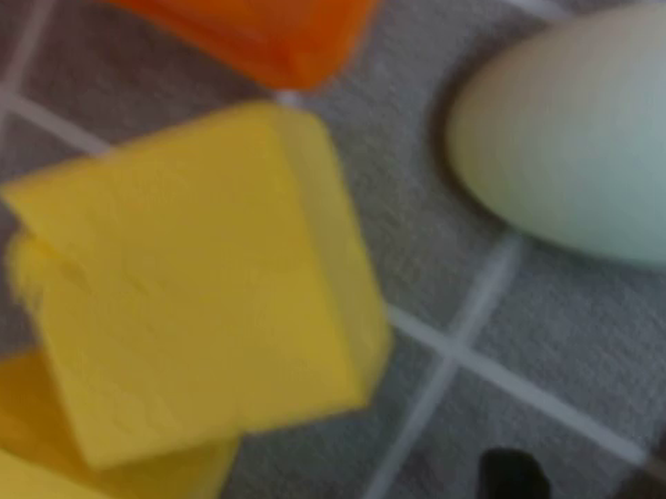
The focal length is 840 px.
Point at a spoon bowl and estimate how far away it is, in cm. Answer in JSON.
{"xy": [634, 131], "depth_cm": 11.5}
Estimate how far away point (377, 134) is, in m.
0.14
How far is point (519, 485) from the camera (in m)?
0.10
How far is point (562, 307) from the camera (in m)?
0.14
